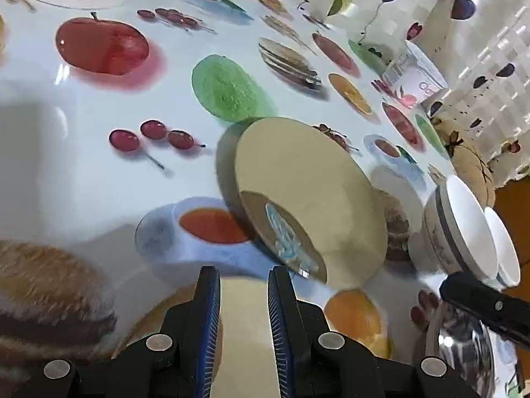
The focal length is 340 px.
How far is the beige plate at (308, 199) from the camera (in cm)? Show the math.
Actual size ≈ 14.6 cm
Opposite edges: (246, 128), (372, 275)
Size in the image = √((372 − 246)² + (275 − 128)²) = 194 px
Depth = focal length × actual size / size in the image = 340 × 14.6 / 194 = 25.6 cm
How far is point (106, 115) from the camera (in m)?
0.21
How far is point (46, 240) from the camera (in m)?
0.15
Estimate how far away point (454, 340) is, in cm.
24.8
